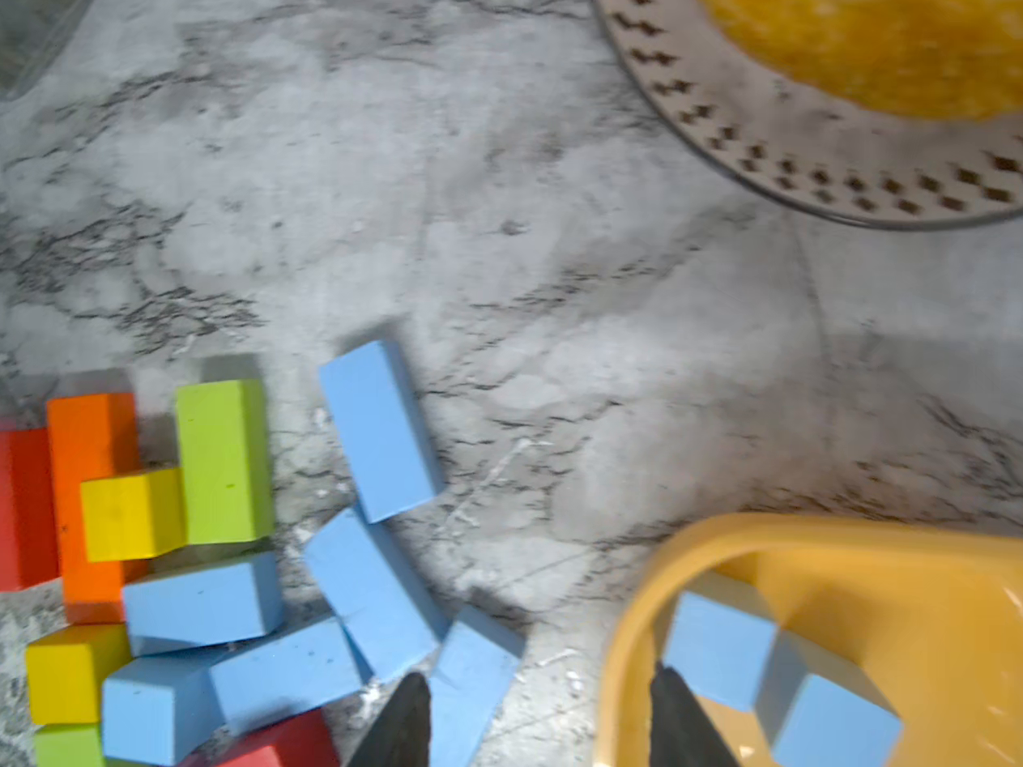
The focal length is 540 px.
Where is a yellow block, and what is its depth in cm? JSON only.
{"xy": [83, 653], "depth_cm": 21.2}
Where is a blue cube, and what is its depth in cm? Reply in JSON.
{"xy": [725, 626], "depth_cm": 17.1}
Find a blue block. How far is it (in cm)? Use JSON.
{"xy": [368, 389], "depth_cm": 20.8}
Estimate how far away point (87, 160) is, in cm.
24.3
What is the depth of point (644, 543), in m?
0.21
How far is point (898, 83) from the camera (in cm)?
15.6
